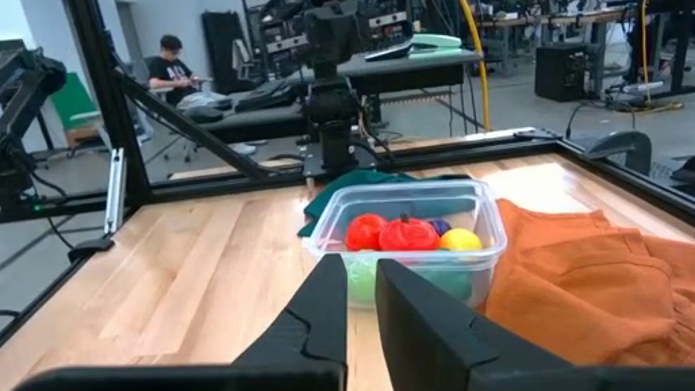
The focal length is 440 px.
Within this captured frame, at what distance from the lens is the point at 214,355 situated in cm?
37.2

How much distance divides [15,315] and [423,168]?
61.0cm

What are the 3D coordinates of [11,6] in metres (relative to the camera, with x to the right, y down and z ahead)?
(-3.235, -1.829, 4.005)

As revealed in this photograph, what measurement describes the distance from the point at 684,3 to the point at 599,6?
61.1 centimetres

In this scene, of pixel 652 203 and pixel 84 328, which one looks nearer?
pixel 84 328

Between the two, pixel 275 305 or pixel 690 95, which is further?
pixel 690 95

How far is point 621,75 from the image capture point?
14.505 feet

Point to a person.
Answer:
(175, 64)

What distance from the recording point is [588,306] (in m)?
0.291

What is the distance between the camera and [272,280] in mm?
479

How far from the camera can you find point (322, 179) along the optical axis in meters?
0.747

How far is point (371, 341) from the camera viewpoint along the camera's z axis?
37.1cm

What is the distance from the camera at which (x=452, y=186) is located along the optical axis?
498mm

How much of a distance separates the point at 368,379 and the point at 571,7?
5.208m

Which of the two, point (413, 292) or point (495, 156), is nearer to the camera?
point (413, 292)

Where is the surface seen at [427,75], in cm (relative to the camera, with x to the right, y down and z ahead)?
(18.3, -27.6, 103.7)

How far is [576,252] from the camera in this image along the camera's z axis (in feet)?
1.394

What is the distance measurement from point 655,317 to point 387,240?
0.208 m

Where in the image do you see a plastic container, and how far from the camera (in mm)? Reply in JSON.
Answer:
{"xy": [361, 291], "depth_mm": 397}
